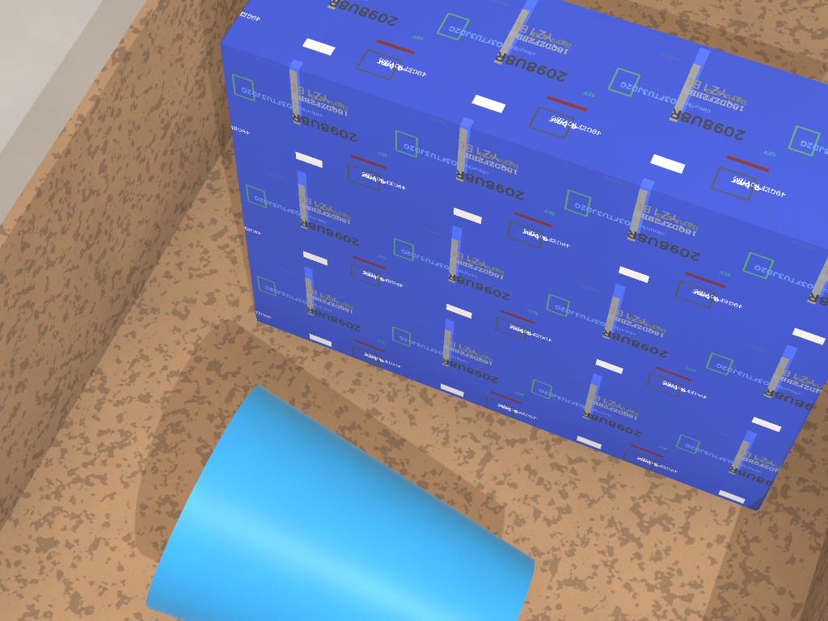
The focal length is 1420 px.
Query: depth of the spot at column 348, row 58
Report lengths in centimeters.
Result: 44.1 cm
Query: depth of the cup @ column 325, row 536
Report lengths in centimeters.
Result: 44.4 cm
Query: depth of the spot at column 164, row 322
Report lengths in centimeters.
Result: 58.6 cm
